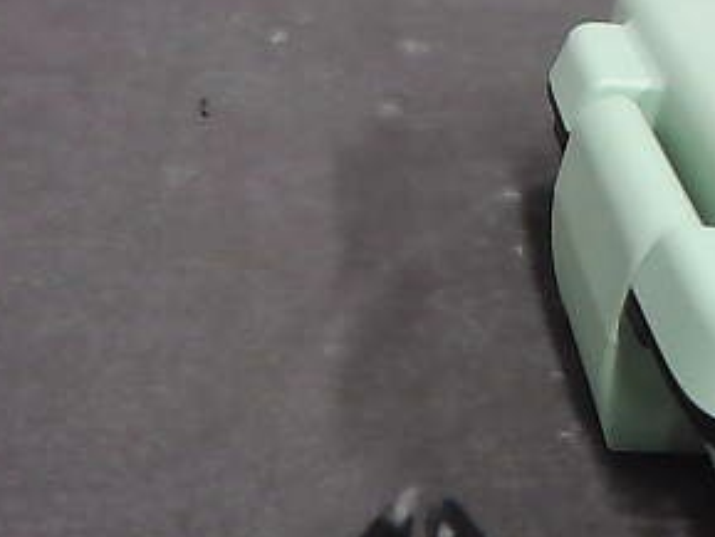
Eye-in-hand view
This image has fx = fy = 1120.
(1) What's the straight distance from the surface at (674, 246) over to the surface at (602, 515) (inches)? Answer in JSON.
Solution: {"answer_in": 3}
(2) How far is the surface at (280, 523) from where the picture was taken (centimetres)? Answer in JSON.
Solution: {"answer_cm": 27}
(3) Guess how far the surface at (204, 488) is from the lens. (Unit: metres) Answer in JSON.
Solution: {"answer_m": 0.28}
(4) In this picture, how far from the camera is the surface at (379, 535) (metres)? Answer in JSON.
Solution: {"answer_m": 0.11}
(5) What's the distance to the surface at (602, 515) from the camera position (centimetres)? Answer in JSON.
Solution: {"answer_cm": 29}
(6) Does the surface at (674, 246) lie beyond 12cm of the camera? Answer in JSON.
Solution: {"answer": true}
